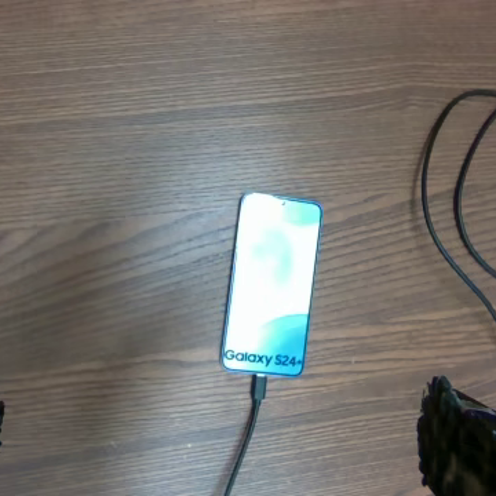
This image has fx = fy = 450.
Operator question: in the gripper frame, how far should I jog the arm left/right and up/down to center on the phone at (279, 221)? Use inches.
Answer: 2.3 to the right and 3.2 down
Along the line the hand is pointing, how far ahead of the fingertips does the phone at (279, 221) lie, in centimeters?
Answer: 30.1
